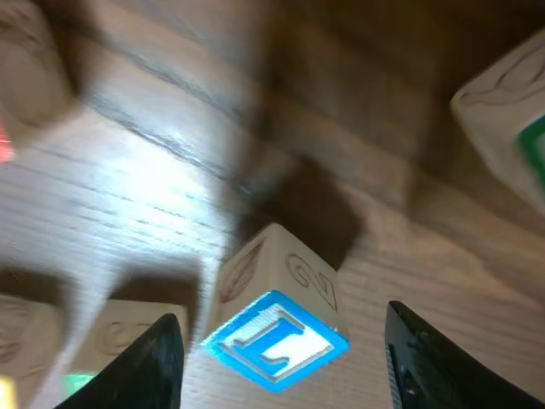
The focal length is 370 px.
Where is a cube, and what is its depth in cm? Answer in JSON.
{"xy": [277, 324], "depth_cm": 9.5}
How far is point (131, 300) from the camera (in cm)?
13.3
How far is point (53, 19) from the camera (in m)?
0.09
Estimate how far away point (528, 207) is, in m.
0.11
